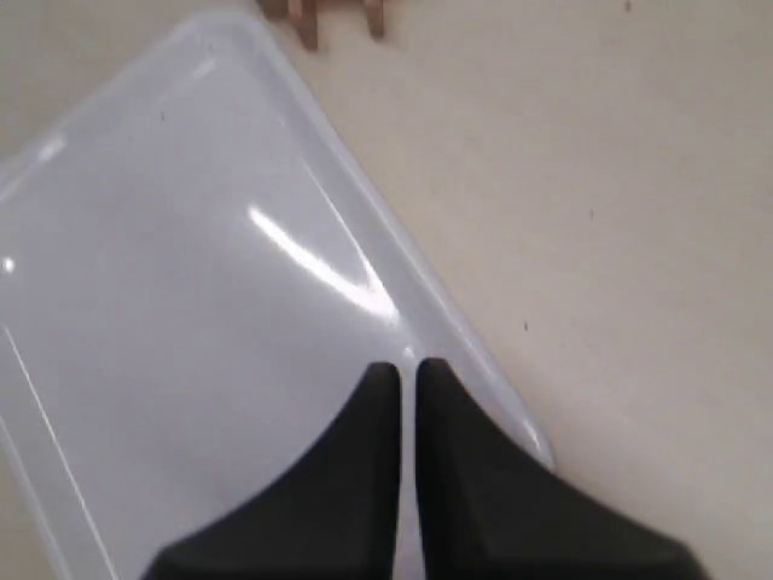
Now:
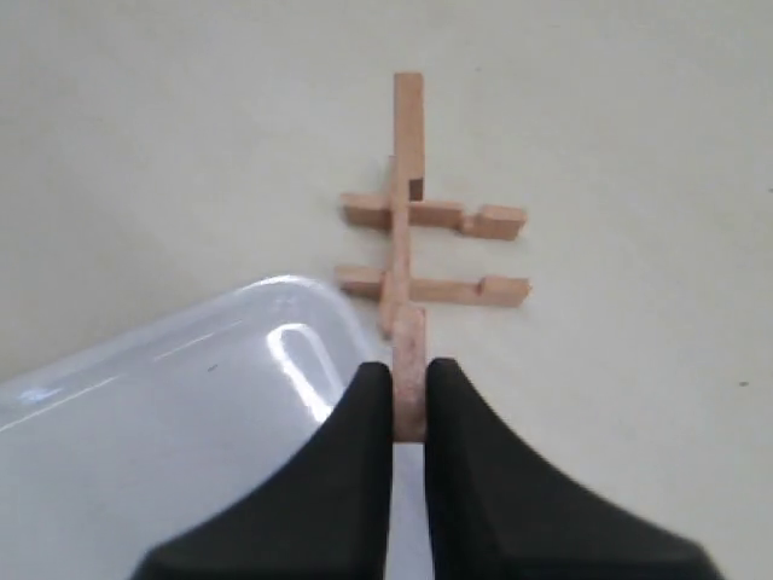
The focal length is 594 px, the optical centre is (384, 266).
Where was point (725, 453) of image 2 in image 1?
[619, 86]
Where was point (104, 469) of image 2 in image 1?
[106, 212]
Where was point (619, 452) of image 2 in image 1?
[519, 107]
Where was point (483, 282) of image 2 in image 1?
out of view
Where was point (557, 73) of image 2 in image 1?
out of view
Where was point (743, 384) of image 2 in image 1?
[634, 25]
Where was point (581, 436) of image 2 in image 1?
[484, 103]
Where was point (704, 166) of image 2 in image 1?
out of view
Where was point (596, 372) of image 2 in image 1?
[492, 47]
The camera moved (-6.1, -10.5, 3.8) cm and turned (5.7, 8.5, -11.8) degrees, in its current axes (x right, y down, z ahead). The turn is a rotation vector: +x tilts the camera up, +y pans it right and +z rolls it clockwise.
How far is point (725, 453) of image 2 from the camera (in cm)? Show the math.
Match in image 1: (619, 86)
Lens distortion: small
With the camera's turn undone = (619, 86) rotated by (-5.7, -8.5, 11.8) degrees = (542, 195)
Parallax in y = 195 - 453 = -258 px
Pixels from centre = 195 - 266 = -71 px
Depth = (focal length * move down - pixels from centre * move ahead) / parallax = (594 * (-10.5) - (-71) * 3.8) / (-258) = (-6237 - (-269.8)) / (-258) = -5967.2 / (-258) = 23.1 cm
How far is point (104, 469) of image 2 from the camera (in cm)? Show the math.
Match in image 1: (106, 212)
Lens distortion: small
With the camera's turn undone = (106, 212) rotated by (-5.7, -8.5, 11.8) degrees = (6, 200)
Parallax in y = 200 - 469 = -269 px
Pixels from centre = 200 - 266 = -66 px
Depth = (focal length * move down - pixels from centre * move ahead) / parallax = (594 * (-10.5) - (-66) * 3.8) / (-269) = (-6237 - (-250.8)) / (-269) = -5986.2 / (-269) = 22.3 cm
